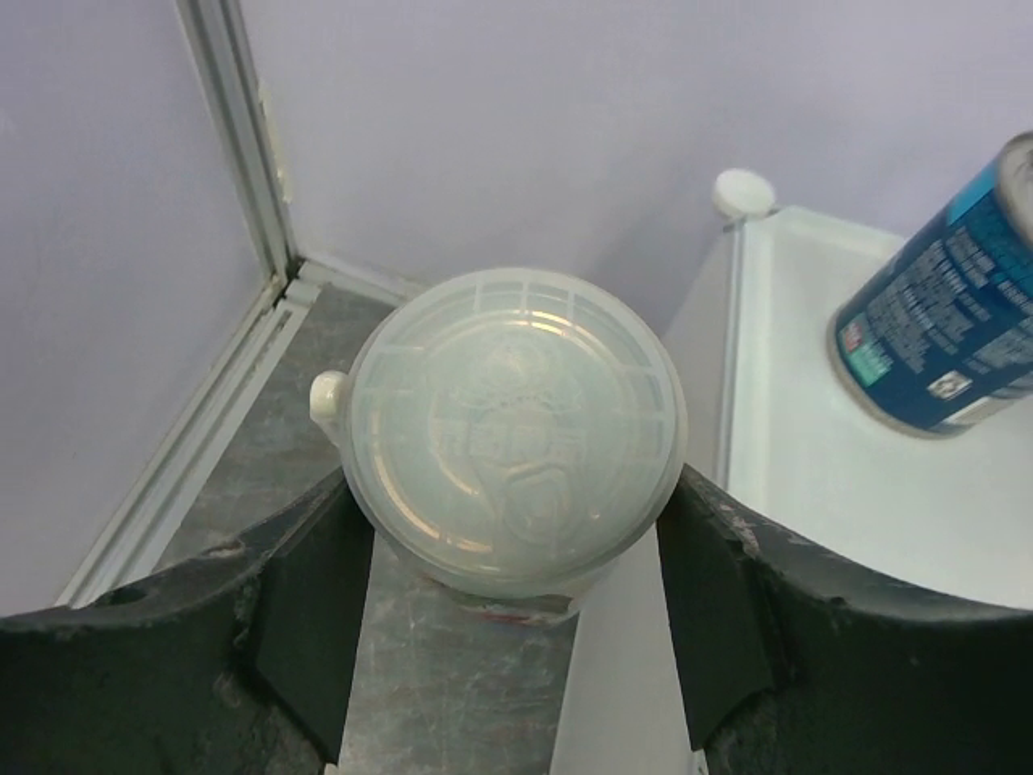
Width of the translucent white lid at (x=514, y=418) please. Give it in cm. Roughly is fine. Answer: around 6 cm
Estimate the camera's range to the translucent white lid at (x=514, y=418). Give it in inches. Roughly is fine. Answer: around 5 in
